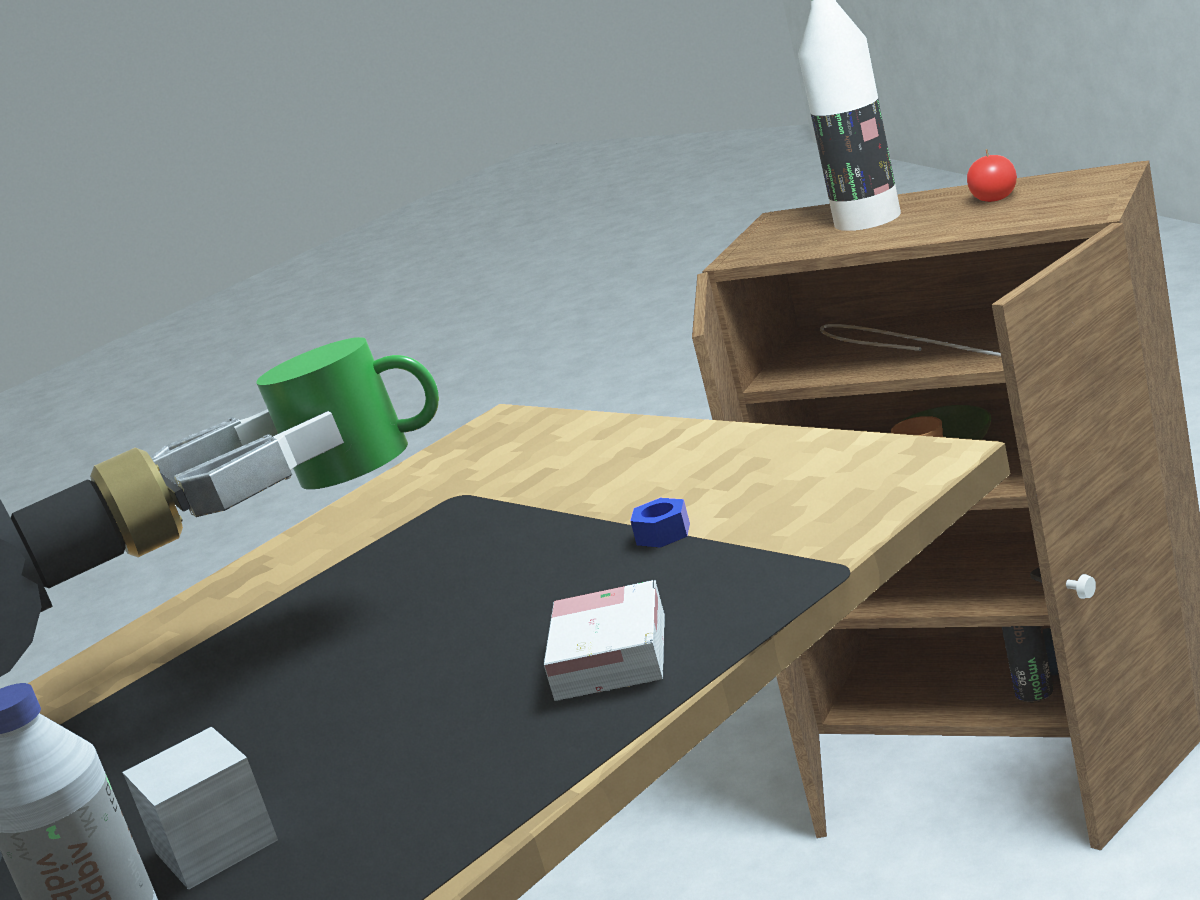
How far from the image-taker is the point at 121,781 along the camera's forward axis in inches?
44.92

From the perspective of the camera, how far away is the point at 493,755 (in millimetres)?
1049

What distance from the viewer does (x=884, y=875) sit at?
2.16 metres

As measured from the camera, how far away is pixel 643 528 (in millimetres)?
1266

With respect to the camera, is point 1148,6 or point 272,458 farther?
point 1148,6

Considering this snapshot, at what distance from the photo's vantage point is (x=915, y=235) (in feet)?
7.11

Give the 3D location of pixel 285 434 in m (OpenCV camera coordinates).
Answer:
(-0.217, -0.011, 1.197)

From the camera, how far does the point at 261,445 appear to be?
1180mm

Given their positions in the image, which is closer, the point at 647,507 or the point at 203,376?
the point at 647,507

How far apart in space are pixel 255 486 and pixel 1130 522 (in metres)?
1.25

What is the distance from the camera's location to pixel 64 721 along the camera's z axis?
1.25 metres

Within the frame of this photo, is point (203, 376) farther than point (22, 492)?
Yes

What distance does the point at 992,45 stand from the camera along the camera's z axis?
186.53 inches

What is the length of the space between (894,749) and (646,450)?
1.11 m

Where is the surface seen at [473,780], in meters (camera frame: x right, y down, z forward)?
(-0.075, 0.196, 1.028)

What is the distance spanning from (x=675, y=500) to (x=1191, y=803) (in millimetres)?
1160

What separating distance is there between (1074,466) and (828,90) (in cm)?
57.6
